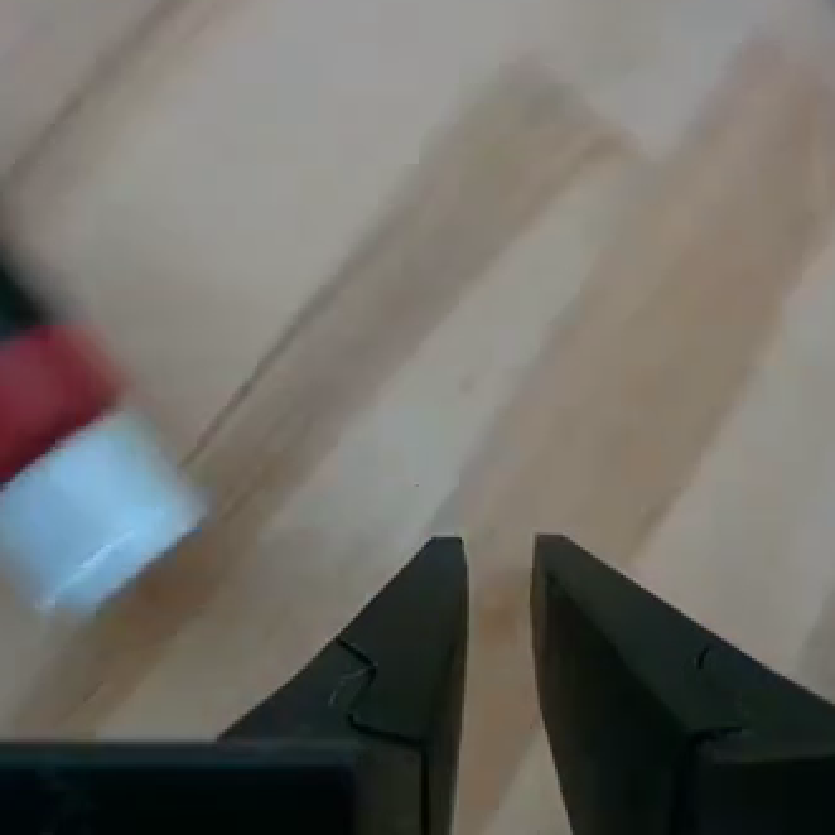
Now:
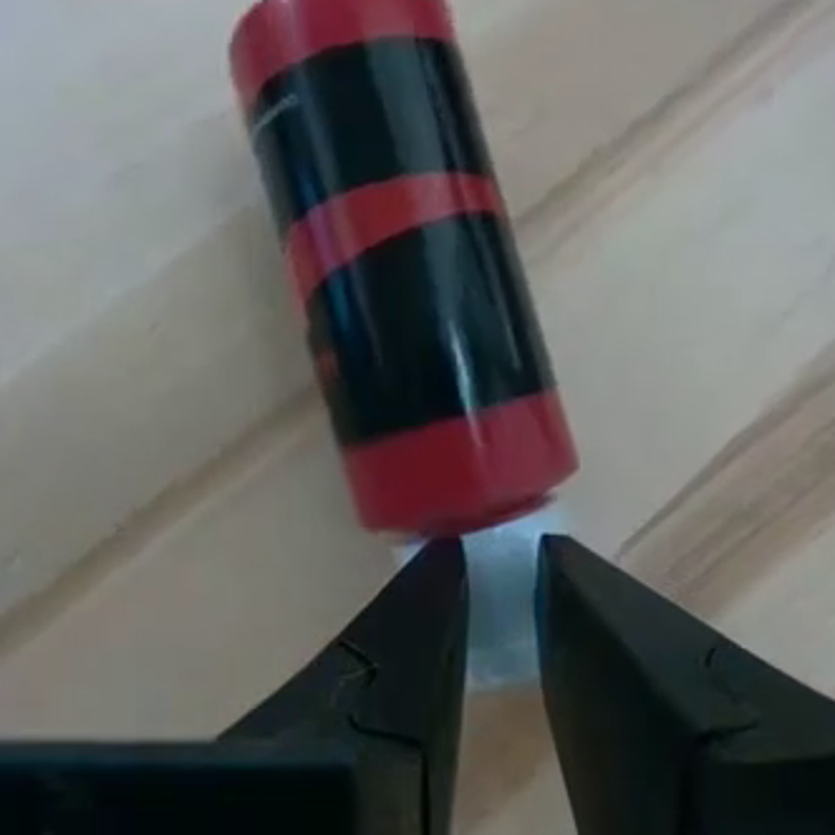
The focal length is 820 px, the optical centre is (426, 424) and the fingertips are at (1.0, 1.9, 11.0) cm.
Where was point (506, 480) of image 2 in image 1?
[24, 408]
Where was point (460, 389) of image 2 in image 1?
out of view
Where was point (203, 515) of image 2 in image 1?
out of view
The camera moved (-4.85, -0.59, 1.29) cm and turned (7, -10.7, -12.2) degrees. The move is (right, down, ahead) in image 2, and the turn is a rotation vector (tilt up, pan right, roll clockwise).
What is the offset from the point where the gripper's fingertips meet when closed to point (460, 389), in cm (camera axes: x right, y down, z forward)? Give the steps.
Match in image 1: out of view, so can't triangulate
Estimated depth ≈ 10.8 cm
Right of the camera = (x - centre x) · depth / focal length = (460 - 426) · 10.8 / 820 = 0.4 cm
Down from the camera = (y - centre y) · depth / focal length = (389 - 424) · 10.8 / 820 = -0.5 cm
From the fingertips = (right, down, depth) - fingertips = (0.4, -0.5, 10.8) - (1.0, 1.9, 11.0) = (-0.6, -2.4, -0.2) cm
Would closing now pinch that exact spot? no
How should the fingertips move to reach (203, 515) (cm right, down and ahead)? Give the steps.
Match in image 1: out of view, so can't triangulate
Estimated depth ≈ 13.3 cm
Right of the camera = (x - centre x) · depth / focal length = (203 - 426) · 13.3 / 820 = -3.6 cm
Down from the camera = (y - centre y) · depth / focal length = (515 - 424) · 13.3 / 820 = 1.5 cm
From the fingertips = (right, down, depth) - fingertips = (-3.6, 1.5, 13.3) - (1.0, 1.9, 11.0) = (-4.6, -0.4, 2.3) cm
Would closing now pinch that exact spot? no
